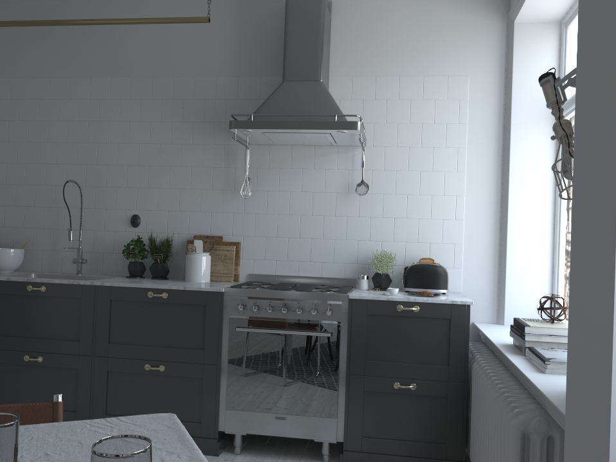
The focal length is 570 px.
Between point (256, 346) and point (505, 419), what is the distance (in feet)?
5.33

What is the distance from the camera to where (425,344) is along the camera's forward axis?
3346mm

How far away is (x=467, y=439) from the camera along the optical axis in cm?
341

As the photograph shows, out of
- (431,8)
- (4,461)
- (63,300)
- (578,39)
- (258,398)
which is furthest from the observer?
(431,8)

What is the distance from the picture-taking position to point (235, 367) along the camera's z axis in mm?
3518

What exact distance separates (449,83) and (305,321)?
1.93 meters

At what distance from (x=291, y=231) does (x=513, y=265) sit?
154cm

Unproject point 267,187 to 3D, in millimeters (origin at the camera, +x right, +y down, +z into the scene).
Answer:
(-291, -317, 4142)

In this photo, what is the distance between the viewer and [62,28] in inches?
174

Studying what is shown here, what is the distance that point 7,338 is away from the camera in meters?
3.76

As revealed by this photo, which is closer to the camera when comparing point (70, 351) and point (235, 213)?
point (70, 351)

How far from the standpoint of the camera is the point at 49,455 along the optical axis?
1.27 m

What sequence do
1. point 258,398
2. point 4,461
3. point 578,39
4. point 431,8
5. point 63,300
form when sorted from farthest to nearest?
point 431,8, point 63,300, point 258,398, point 578,39, point 4,461

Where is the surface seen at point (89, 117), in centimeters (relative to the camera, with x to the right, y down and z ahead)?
(-166, -86, 437)

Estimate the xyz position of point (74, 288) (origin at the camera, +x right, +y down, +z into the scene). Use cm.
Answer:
(-150, 37, 369)

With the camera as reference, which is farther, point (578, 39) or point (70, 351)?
point (70, 351)

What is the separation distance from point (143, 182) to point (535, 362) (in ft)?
9.92

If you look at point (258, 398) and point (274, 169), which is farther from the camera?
point (274, 169)

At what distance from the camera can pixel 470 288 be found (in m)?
3.90

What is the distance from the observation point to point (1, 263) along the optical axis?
418 cm

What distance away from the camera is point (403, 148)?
4.00 m

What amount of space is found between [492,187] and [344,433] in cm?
190

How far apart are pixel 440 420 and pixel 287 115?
2.05 metres
